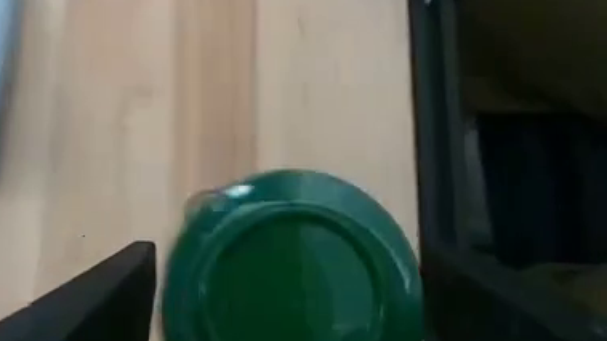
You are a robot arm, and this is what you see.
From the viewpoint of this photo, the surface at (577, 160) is 43.9 cm away.
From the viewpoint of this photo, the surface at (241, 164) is 19.9 cm away.
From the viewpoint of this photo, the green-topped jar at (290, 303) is 8.7 cm away.
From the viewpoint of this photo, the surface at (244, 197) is 8.9 cm away.
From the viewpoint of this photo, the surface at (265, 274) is 8.7 cm away.
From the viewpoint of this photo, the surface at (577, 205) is 43.3 cm away.
